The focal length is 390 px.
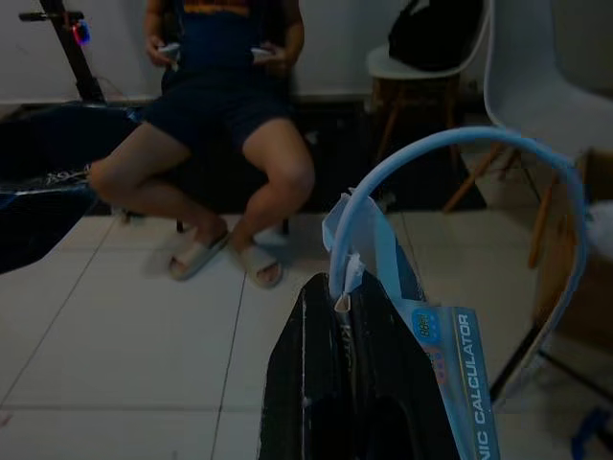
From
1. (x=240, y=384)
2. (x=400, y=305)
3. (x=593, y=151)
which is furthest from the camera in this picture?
(x=240, y=384)

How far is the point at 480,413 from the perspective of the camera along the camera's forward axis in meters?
0.105

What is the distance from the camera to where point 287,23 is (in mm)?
1135

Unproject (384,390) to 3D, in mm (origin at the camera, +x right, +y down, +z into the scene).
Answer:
(13, 27, 64)

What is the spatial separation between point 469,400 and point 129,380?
0.998m

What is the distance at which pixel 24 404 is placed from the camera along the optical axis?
89.6cm

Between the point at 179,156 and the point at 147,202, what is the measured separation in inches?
5.67

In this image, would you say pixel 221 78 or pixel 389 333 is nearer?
pixel 389 333

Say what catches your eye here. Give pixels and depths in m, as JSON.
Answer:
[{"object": "packaging", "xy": [451, 370], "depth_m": 0.106}]

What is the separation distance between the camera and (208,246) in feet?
3.851

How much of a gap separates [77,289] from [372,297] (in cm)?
127.7

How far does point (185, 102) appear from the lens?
99.5cm

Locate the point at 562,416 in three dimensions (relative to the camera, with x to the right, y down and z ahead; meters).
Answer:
(0.545, 0.411, 0.833)

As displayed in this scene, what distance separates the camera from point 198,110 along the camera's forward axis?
3.281 feet

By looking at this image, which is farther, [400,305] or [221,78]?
[221,78]

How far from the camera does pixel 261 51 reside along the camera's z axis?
3.394 feet

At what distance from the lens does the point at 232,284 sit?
3.684ft

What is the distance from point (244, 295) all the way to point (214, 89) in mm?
563
